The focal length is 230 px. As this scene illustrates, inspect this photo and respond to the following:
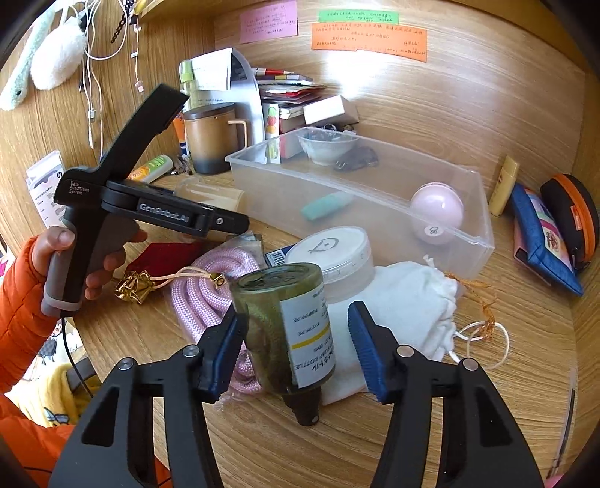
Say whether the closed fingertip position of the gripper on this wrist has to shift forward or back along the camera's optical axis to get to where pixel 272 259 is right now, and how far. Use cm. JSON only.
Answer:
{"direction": "forward", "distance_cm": 7.8}

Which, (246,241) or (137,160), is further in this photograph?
(246,241)

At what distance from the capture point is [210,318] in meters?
0.143

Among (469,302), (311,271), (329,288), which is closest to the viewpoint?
(311,271)

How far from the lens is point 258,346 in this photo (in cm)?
9.0

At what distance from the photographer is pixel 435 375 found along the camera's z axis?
0.060m

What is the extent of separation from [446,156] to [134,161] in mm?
430

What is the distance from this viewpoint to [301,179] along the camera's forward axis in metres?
0.185

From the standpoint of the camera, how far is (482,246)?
117mm

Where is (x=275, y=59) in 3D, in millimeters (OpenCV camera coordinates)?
(-43, -389, 357)

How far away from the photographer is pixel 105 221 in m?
0.131

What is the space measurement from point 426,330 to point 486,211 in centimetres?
12.1

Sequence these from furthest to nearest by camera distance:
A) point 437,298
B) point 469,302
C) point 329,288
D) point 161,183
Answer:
point 161,183 → point 469,302 → point 329,288 → point 437,298

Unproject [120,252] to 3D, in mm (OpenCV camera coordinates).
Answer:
(-149, 2, 154)

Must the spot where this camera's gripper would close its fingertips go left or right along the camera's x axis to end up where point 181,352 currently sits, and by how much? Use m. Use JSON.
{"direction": "left", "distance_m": 0.043}

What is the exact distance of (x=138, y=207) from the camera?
0.119 m

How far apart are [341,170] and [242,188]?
16.6 centimetres

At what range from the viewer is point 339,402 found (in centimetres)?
12.2

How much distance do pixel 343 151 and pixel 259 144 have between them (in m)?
0.125

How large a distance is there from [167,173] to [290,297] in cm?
42.6

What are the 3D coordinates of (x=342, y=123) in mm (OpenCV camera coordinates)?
(79, -215, 349)

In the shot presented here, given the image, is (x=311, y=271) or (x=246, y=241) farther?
(x=246, y=241)

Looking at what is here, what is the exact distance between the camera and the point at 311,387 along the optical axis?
0.091 meters

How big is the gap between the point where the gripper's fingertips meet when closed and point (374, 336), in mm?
54

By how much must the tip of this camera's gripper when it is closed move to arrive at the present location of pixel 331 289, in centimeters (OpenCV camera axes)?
(2.2, -1.0, 1.9)

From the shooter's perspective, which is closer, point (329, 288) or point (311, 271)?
point (311, 271)

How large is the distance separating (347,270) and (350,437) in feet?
0.357
